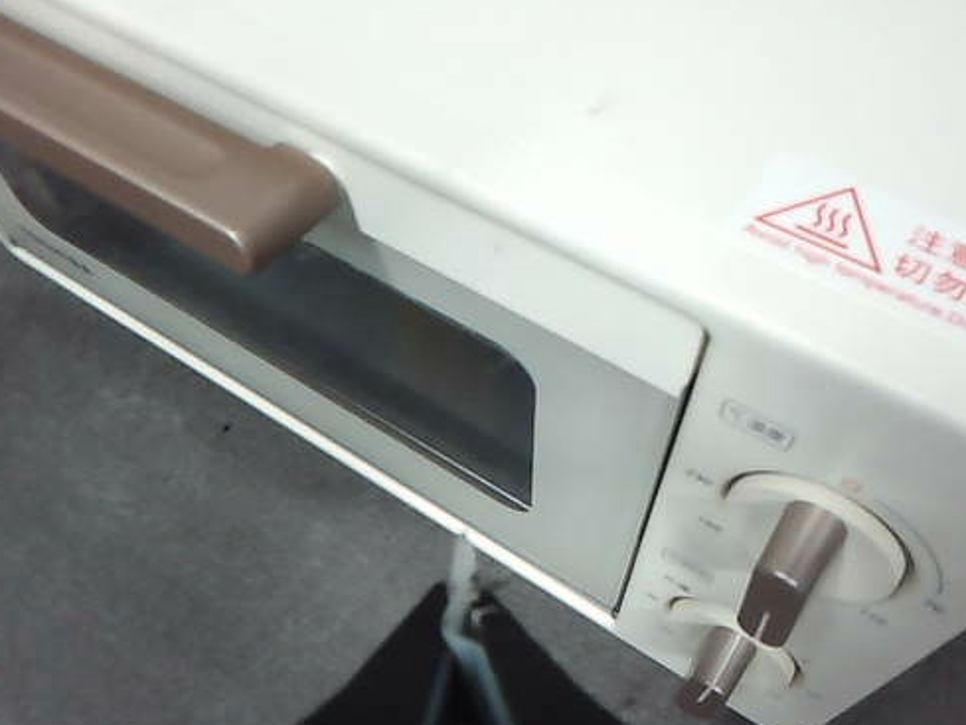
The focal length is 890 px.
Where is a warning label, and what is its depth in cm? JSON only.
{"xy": [812, 220], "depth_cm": 14.9}
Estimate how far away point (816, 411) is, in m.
0.15
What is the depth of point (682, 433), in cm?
17.4
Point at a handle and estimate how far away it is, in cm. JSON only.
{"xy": [234, 198], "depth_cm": 17.2}
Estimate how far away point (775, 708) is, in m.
0.25
